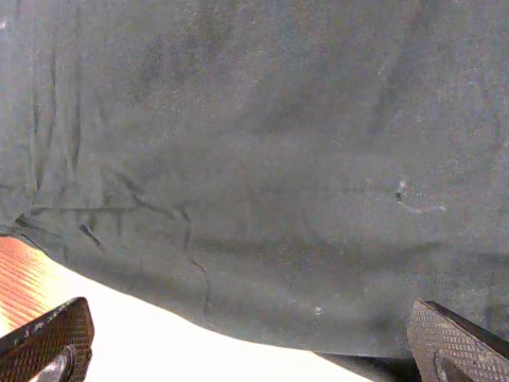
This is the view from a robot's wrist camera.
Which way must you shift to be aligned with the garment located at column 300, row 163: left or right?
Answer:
right
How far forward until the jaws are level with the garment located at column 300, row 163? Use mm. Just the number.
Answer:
108
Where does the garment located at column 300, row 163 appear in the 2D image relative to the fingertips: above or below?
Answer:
above
